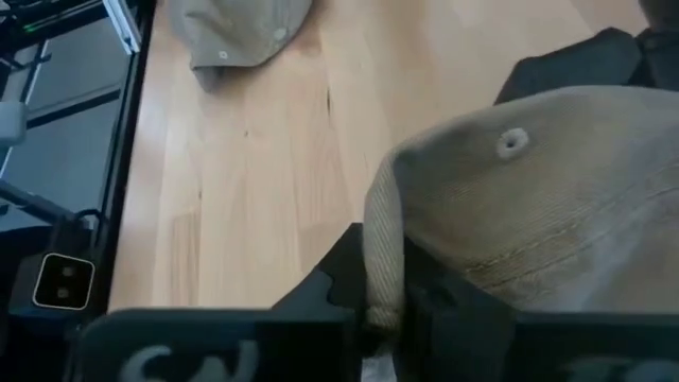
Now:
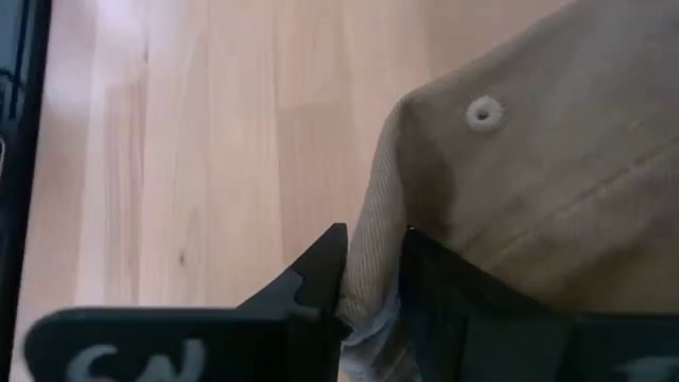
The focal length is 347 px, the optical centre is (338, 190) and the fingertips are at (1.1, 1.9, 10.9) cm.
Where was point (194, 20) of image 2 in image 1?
[235, 167]
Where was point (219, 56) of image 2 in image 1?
[254, 192]
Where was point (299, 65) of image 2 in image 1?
[313, 196]
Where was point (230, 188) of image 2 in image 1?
[266, 289]
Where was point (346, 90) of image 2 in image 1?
[348, 213]
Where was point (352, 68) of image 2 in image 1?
[351, 197]
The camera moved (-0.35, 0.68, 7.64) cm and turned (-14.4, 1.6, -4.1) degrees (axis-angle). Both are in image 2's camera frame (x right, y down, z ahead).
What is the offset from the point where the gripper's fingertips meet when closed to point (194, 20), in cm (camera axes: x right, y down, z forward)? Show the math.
Same point in image 1: (235, 167)
Lens distortion: small
Corrected for the turn = (235, 167) rotated by (14.4, -1.6, 4.1) degrees = (224, 67)
Shift in y = 67 - 20 = 47 px
Pixels from centre = 67 - 190 = -123 px
Depth = (focal length × move down - pixels from centre × move ahead) / shift = (347 × 0.68 - (-123) × 7.64) / 47 = (235.96 - (-939.72)) / 47 = 1175.68 / 47 = 25.0 cm
Right of the camera = (x - centre x) × depth / focal length = (194 - 338) × 25.0 / 347 = -10.4 cm
Down from the camera = (y - centre y) × depth / focal length = (20 - 190) × 25.0 / 347 = -12.2 cm
From the fingertips = (right, down, depth) - fingertips = (-10.4, -12.2, 25.0) - (1.1, 1.9, 10.9) = (-11.5, -14.1, 14.1) cm
Between the fingers? no
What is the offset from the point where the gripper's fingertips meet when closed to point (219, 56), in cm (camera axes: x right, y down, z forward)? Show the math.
Same point in image 1: (254, 192)
Lens distortion: small
Corrected for the turn = (254, 192) rotated by (14.4, -1.6, 4.1) degrees = (244, 96)
Shift in y = 96 - 56 = 40 px
Pixels from centre = 96 - 190 = -94 px
Depth = (focal length × move down - pixels from centre × move ahead) / shift = (347 × 0.68 - (-94) × 7.64) / 40 = (235.96 - (-718.16)) / 40 = 954.12 / 40 = 23.9 cm
Right of the camera = (x - centre x) × depth / focal length = (219 - 338) × 23.9 / 347 = -8.2 cm
Down from the camera = (y - centre y) × depth / focal length = (56 - 190) × 23.9 / 347 = -9.2 cm
From the fingertips = (right, down, depth) - fingertips = (-8.2, -9.2, 23.9) - (1.1, 1.9, 10.9) = (-9.3, -11.1, 13.0) cm
Between the fingers? no
